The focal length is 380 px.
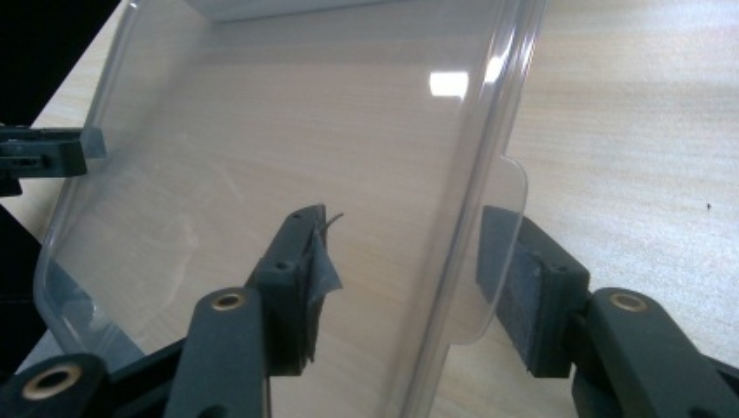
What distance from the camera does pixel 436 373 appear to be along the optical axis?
98mm

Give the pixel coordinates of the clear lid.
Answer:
[262, 140]

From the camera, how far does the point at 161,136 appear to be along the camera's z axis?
269 mm

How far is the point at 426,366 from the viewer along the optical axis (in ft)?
0.331

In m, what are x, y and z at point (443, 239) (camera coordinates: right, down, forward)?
(0.023, 0.010, 0.119)

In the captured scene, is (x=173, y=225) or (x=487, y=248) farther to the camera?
(x=173, y=225)

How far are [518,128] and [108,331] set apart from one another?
23.6cm

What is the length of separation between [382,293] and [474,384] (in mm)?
39

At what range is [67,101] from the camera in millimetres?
410

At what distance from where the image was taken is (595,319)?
0.210 feet

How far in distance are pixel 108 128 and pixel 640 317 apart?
38.2cm

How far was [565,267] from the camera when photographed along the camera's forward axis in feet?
0.225

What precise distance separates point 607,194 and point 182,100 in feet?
0.894

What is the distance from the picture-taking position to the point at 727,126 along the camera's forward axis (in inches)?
4.30

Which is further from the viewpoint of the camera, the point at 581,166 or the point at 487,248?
the point at 581,166

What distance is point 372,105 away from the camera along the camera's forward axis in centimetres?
17.6

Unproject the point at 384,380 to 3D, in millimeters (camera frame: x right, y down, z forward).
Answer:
(4, 49, 107)

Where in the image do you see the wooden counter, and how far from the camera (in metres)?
[645,112], 0.121 metres

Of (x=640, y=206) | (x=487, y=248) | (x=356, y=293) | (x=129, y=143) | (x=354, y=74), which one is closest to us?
(x=487, y=248)
